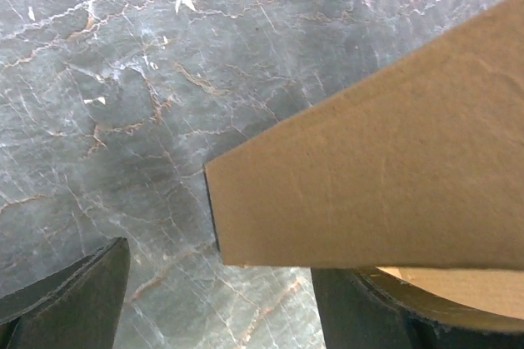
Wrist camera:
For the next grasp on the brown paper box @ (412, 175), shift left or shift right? Right
